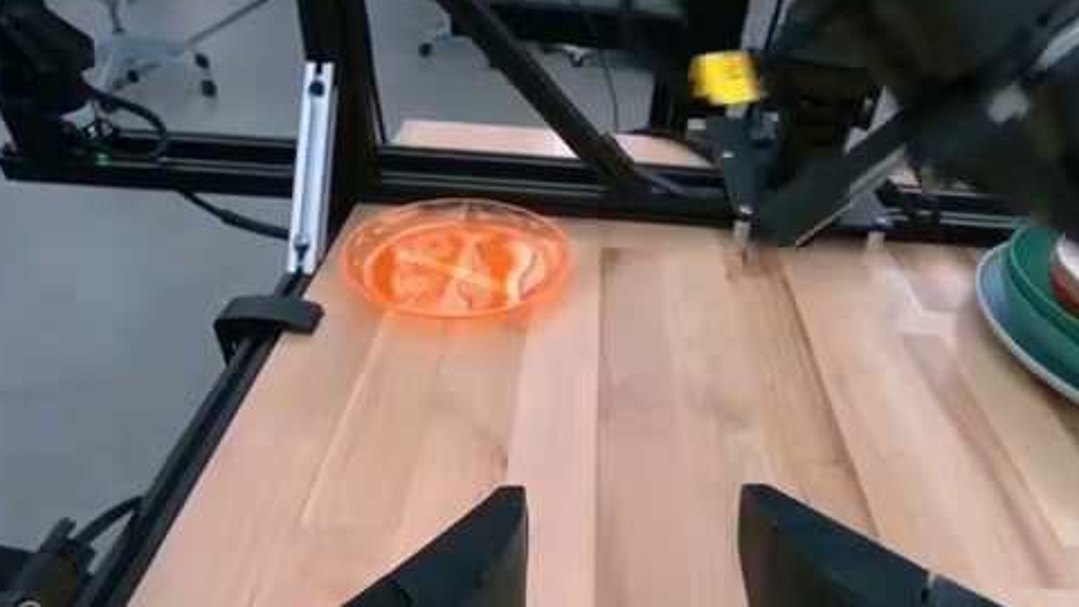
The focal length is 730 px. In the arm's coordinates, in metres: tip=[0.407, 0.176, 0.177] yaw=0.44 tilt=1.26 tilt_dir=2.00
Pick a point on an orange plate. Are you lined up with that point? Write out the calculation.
Orange plate: pixel (452, 259)
Spot straight below the gripper: below the picture
Gap right in the picture ~ -0.090 m
Gap up in the picture ~ 0.380 m
Picture right, in the arm's axes = (cos(yaw), sin(yaw)) = (cos(0.44), sin(0.44)) = (0.905, 0.426)
Picture up, in the arm's axes = (-sin(yaw), cos(yaw)) = (-0.426, 0.905)
Move = gap right * picture right + gap up * picture up = -0.090 * (0.905, 0.426) + 0.380 * (-0.426, 0.905) = (-0.243, 0.306) m
Goal = tip + move = (0.407, 0.176) + (-0.243, 0.306) = (0.164, 0.482) m
Distance to move = sqrt((-0.243)**2 + 0.306**2) = 0.391 m
Lined up (within 0.02 m)? 0.391 >= 0.02, so no
